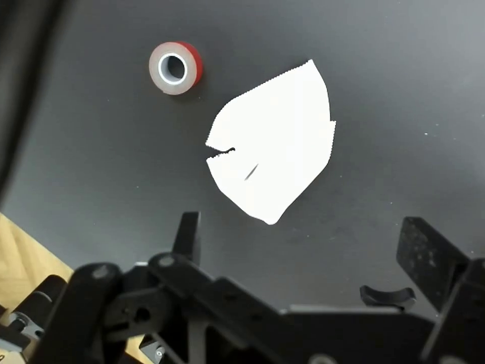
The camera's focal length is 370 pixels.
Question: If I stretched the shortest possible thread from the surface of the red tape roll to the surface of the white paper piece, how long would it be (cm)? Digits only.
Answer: 4.0

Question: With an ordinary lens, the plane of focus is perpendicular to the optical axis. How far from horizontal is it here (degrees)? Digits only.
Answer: 26

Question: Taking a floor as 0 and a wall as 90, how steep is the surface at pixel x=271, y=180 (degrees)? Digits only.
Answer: 0

